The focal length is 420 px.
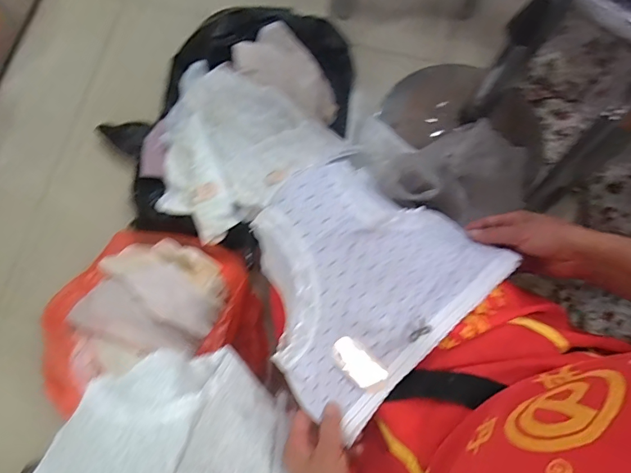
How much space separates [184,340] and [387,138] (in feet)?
1.96

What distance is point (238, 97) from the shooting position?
0.80 metres

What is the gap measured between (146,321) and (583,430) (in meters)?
0.67

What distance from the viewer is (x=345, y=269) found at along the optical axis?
41.9 centimetres

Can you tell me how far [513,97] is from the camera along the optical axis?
3.333ft

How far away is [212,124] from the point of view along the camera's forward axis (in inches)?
32.84

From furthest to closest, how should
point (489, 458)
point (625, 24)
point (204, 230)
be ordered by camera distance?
point (204, 230) > point (625, 24) > point (489, 458)

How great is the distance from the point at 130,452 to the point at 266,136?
1.989 ft

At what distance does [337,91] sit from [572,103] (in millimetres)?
535

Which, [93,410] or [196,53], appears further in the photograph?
[196,53]

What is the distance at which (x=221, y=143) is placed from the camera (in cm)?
84.6

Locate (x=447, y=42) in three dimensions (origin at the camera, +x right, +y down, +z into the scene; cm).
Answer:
(32.3, -47.3, 107.0)

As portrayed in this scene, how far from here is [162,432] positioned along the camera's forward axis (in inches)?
15.08

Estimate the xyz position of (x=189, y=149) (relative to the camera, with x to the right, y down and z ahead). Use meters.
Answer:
(-0.246, -0.168, 0.814)

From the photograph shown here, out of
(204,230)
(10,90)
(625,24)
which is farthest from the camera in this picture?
(10,90)

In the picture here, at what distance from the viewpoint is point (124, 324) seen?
2.359 feet

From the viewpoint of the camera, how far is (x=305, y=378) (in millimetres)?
428

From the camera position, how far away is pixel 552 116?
3.276 ft

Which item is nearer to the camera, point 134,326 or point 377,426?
point 377,426

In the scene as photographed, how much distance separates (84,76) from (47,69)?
8.5cm

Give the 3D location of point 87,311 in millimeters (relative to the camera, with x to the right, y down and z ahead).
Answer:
(-399, 131, 709)

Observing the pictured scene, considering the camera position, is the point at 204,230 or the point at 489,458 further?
the point at 204,230

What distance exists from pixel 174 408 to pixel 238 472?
8.8cm
